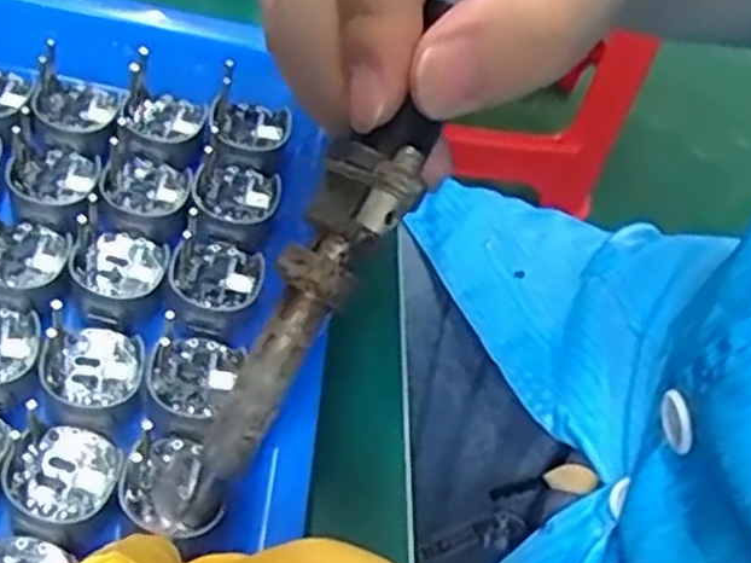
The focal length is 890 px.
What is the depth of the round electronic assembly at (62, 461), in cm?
20.9
